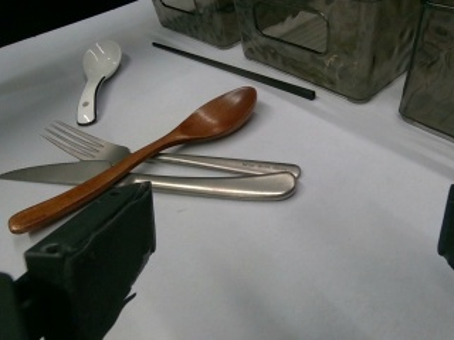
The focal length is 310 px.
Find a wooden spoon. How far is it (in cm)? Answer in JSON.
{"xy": [217, 118], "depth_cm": 22.4}
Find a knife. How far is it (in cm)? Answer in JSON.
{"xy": [270, 187], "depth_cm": 18.5}
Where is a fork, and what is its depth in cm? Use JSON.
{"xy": [88, 148], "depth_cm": 24.2}
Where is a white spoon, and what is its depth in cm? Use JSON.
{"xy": [102, 54], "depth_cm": 33.6}
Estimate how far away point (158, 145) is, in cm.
21.4
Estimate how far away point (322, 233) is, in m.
0.164
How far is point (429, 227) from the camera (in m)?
0.158
